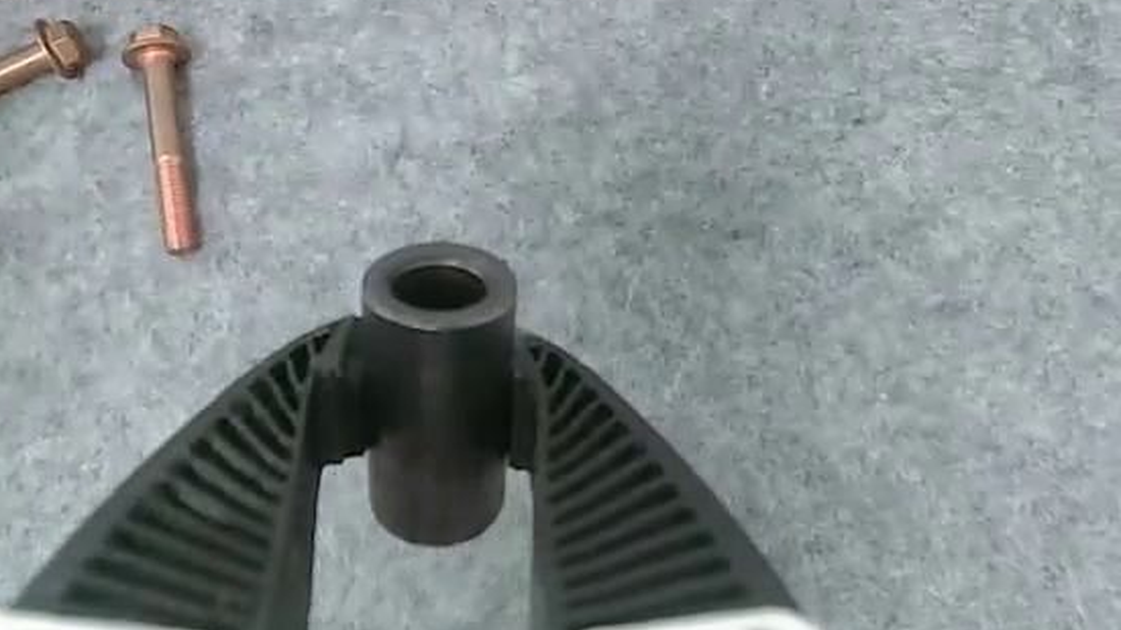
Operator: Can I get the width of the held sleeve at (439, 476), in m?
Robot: 0.020 m
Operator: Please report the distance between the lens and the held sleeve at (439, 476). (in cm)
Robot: 12.5 cm
